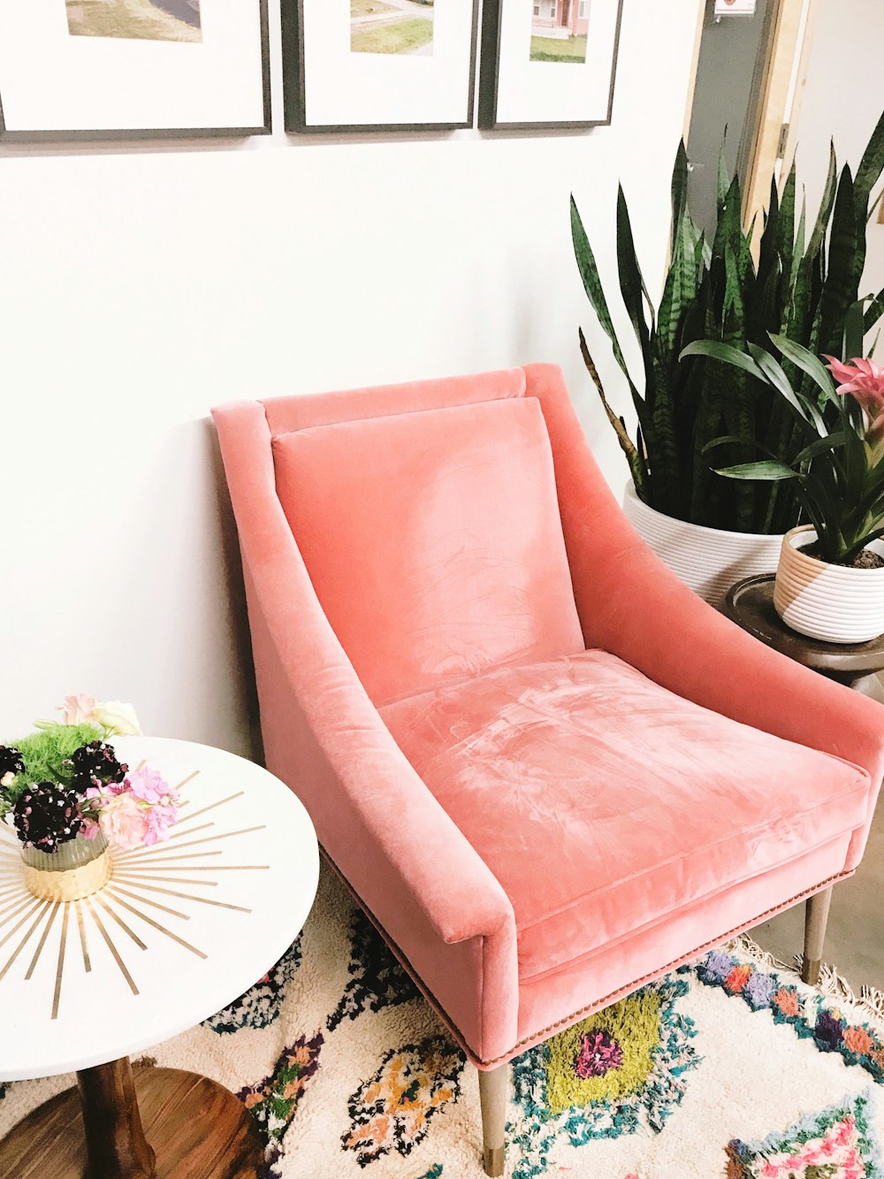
For a 0.3 m opening, is the chair back cushion seen at x=431, y=541 narrow enough?
No.
For my depth test, please say which of the chair back cushion seen at x=431, y=541 and the chair armrest seen at x=339, y=714 is the farther object.
I think the chair back cushion.
Longest side of the chair seat cushion seen at x=615, y=796 — how long?
0.71 m end to end.
Tell me: the chair seat cushion seen at x=615, y=796 or the white planter pot seen at x=703, y=549, which is nearer the camera?
The chair seat cushion, by the look of it.
Depth comparison between the gold footed vase seen at x=67, y=869 and the nailhead trim on chair seen at x=589, y=1007: which is farther?
I think the nailhead trim on chair.
